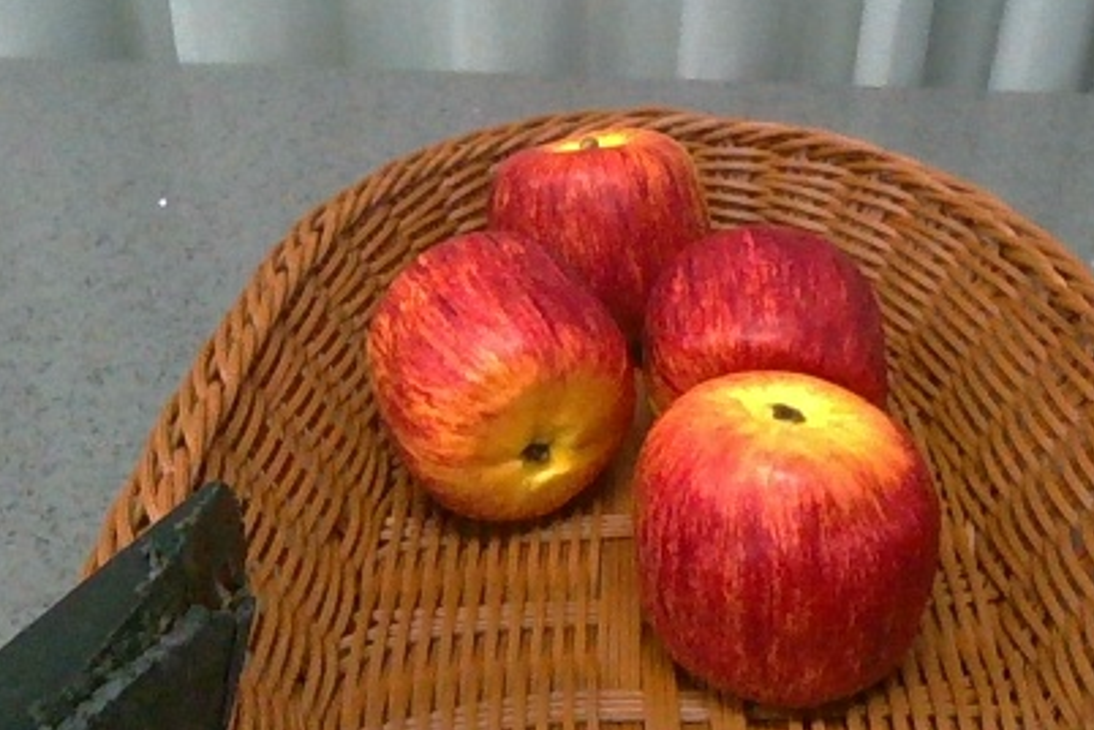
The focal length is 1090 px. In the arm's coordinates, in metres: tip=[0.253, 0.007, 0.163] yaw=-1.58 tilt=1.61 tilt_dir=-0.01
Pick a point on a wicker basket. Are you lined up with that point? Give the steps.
Wicker basket: at (300, 295)
Spot straight below the gripper: below the image
Offset right in the image ~ -0.085 m
Offset up in the image ~ 0.186 m
Image right, in the arm's axes = (cos(yaw), sin(yaw)) = (cos(-1.58), sin(-1.58)) = (-0.009, -1.000)
Image up, in the arm's axes = (-sin(yaw), cos(yaw)) = (1.000, -0.009)
Move = offset right * image right + offset up * image up = -0.085 * (-0.009, -1.000) + 0.186 * (1.000, -0.009) = (0.187, 0.083) m
Target = tip + move = (0.253, 0.007) + (0.187, 0.083) = (0.440, 0.090) m
Length of the move = sqrt(0.187**2 + 0.083**2) = 0.205 m
Lined up (within 0.02 m)? 0.205 >= 0.02, so no
